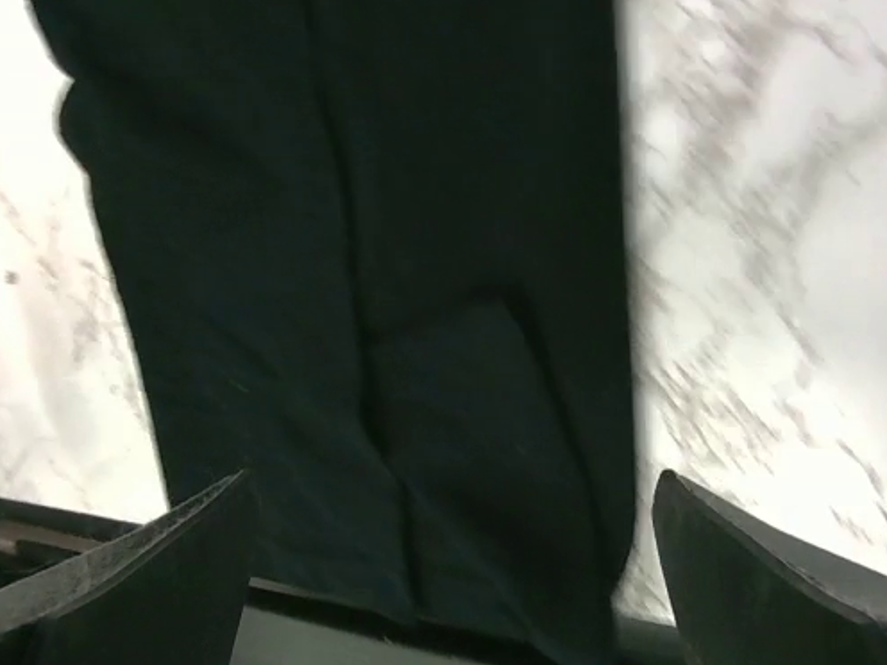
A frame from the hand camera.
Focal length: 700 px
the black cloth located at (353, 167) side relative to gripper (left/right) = left
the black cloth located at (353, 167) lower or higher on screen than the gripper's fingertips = higher
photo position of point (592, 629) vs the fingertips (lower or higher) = lower
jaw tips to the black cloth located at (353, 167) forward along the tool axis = 117 mm
